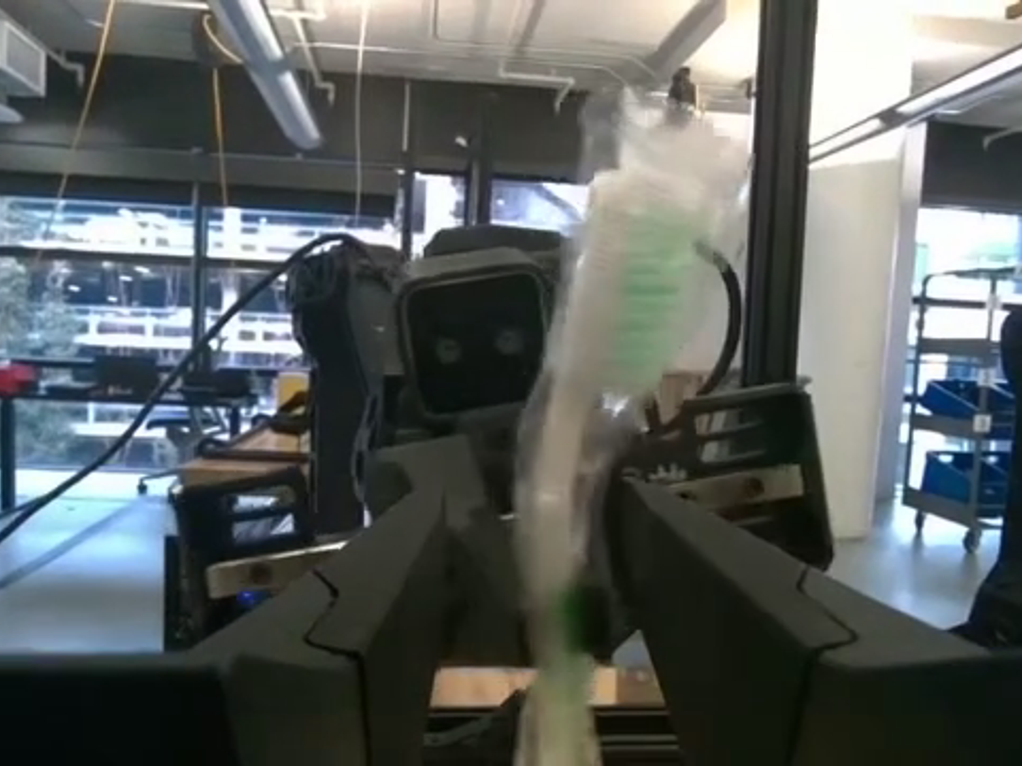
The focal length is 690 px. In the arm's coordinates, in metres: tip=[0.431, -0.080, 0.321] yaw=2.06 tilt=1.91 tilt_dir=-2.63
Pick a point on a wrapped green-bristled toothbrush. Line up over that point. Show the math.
Wrapped green-bristled toothbrush: pixel (614, 362)
Where the gripper would land: (542, 509)
Offset right in the picture: about 0.008 m
Offset up in the picture: about -0.010 m, after correcting for the viewing angle (in raw pixels, the point is above the landing spot)
Picture right, in the arm's axes = (cos(yaw), sin(yaw)) = (cos(2.06), sin(2.06)) = (-0.470, 0.883)
Picture up, in the arm's axes = (-sin(yaw), cos(yaw)) = (-0.883, -0.470)
Move = offset right * picture right + offset up * picture up = 0.008 * (-0.470, 0.883) + (-0.010) * (-0.883, -0.470) = (0.005, 0.012) m
New position = tip + move = (0.431, -0.080) + (0.005, 0.012) = (0.436, -0.068) m
Distance to move = sqrt(0.005^2 + 0.012^2) = 0.013 m
Lined up already (within 0.02 m)? 0.013 < 0.02, so yes
